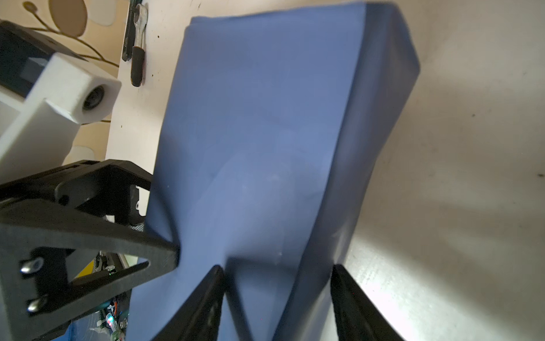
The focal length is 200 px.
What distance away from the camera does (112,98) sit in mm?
138

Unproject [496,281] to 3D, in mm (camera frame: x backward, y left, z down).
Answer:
(-90, -106, 49)

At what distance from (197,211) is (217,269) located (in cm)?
3.6

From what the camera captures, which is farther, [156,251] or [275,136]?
[156,251]

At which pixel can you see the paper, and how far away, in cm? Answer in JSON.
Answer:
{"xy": [264, 116], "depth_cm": 7.9}

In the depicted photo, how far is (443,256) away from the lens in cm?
10.2

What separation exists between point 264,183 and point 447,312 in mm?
117

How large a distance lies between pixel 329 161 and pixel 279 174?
0.78 inches

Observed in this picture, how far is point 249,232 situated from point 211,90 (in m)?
0.070

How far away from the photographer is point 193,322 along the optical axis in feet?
0.205

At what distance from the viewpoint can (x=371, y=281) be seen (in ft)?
0.405

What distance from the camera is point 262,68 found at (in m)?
0.081

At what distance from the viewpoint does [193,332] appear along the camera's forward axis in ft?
0.204

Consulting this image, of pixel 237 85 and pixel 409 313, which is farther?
pixel 409 313

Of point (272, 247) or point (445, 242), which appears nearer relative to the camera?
point (272, 247)

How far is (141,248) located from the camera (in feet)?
0.381

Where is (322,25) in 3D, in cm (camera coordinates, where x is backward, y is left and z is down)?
(-6.3, -1.7, -4.6)

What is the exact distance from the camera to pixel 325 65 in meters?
0.063
